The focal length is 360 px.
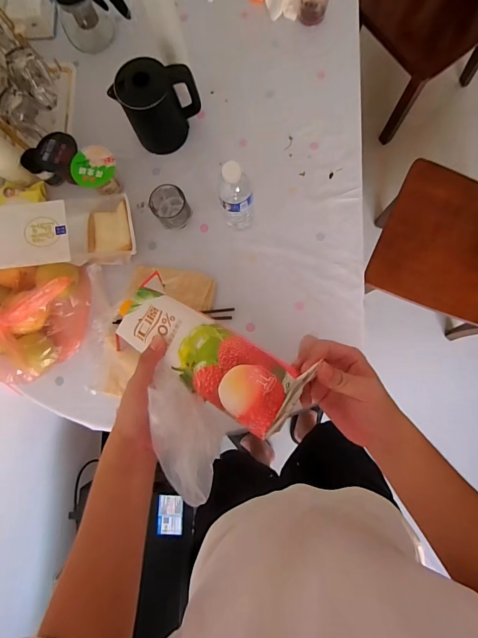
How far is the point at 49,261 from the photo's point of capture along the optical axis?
2.304 feet

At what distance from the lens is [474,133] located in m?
1.557

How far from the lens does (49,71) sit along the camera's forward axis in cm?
77.2

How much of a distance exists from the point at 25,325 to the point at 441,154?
70.20 inches

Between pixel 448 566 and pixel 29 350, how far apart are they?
28.97 inches

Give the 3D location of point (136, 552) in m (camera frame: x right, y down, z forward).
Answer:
(-0.111, 0.251, 0.403)

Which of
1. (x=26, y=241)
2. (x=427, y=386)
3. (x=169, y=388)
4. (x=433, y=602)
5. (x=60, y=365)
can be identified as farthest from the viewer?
(x=427, y=386)

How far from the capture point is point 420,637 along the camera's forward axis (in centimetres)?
25.7

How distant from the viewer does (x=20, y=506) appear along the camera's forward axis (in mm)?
894

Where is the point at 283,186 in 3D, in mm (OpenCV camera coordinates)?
(99, -295, 776)

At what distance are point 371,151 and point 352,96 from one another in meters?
0.832

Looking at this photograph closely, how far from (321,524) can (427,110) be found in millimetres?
1839

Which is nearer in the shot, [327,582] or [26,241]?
[327,582]

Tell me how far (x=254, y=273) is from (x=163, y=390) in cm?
47.4

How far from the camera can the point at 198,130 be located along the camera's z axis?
2.666 ft

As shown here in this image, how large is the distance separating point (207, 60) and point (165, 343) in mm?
777

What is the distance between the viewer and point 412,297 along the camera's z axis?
1056 millimetres

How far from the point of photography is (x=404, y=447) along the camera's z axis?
1.278ft

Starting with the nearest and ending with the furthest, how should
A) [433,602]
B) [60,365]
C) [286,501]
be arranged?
[433,602] → [286,501] → [60,365]

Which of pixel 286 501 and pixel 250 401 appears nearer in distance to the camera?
pixel 250 401

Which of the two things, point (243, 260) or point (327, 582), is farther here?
point (243, 260)

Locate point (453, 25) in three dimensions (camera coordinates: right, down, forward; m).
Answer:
(0.784, -1.076, 1.251)

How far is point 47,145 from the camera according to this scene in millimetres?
737
